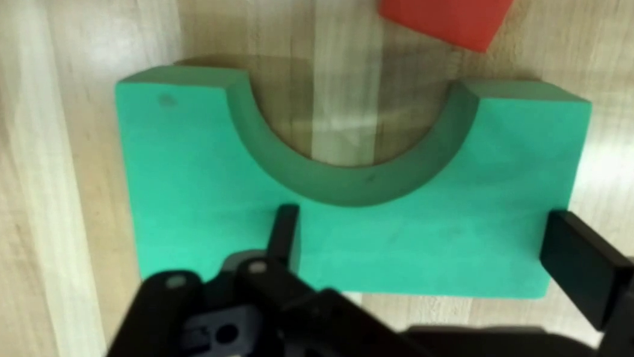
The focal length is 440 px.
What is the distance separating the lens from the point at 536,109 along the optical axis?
138mm

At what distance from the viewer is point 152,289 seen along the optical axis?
0.339 feet

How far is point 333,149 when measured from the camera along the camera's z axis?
0.186 metres

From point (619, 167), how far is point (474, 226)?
0.074 m

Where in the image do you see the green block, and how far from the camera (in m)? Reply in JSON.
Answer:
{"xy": [372, 242], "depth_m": 0.161}

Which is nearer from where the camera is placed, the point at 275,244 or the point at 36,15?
the point at 275,244

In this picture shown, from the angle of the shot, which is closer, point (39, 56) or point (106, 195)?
point (39, 56)

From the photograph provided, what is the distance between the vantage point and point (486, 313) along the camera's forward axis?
0.682 feet

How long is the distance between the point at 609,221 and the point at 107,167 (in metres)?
0.221

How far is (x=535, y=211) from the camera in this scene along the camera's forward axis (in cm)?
15.1

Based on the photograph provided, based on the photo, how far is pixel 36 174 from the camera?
206 millimetres

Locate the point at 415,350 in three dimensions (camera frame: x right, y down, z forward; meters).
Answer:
(0.017, 0.030, 0.076)

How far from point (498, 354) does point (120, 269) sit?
188mm

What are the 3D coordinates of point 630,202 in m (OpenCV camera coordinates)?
(0.133, 0.010, 0.180)

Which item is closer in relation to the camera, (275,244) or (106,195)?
(275,244)

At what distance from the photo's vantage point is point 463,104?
155mm

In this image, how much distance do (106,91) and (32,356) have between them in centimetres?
15.8

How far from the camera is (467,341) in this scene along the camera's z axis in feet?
0.294
